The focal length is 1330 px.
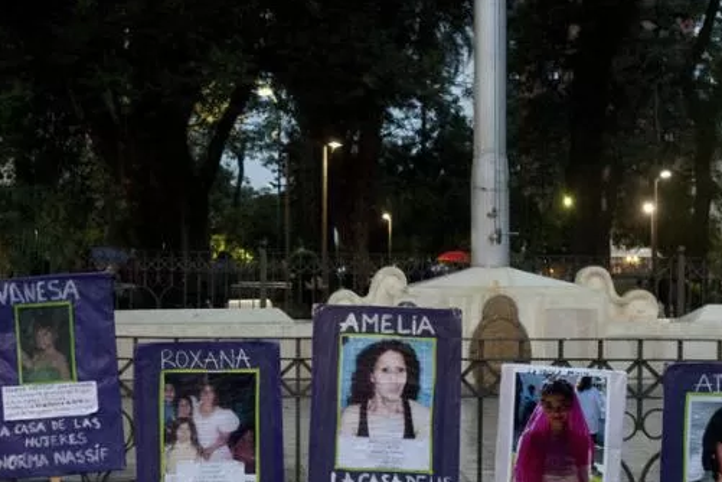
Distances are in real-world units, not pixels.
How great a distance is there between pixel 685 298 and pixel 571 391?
16097mm

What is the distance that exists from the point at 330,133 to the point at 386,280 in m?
12.1

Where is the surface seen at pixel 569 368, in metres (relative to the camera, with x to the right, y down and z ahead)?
(0.98, 0.60, 6.24)

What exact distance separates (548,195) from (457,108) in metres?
10.1

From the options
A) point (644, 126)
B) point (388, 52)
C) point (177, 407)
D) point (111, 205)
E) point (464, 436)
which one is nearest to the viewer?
point (177, 407)

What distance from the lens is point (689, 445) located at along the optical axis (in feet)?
20.6

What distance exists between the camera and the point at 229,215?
7872 centimetres

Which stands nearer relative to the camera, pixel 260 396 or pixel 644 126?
pixel 260 396

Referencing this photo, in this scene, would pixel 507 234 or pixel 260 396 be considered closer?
pixel 260 396

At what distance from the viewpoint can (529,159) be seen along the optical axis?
45330 mm

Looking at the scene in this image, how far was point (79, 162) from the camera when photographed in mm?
33297

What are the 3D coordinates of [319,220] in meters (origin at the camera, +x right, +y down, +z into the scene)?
(-1.60, -0.79, 50.77)

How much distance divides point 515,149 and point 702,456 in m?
36.4

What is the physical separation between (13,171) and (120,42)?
8.09 m

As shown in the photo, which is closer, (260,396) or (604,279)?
(260,396)

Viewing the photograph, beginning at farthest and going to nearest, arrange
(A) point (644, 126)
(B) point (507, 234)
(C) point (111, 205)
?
(A) point (644, 126), (C) point (111, 205), (B) point (507, 234)

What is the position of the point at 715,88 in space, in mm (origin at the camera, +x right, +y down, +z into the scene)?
(9967, -4265, 37796)

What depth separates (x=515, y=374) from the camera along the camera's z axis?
623cm

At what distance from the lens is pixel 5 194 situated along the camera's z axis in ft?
62.5

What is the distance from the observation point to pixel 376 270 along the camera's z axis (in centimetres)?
2020

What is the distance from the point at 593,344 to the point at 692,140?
28779 millimetres

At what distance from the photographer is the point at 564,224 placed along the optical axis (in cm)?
6773

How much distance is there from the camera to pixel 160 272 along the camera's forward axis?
19761mm
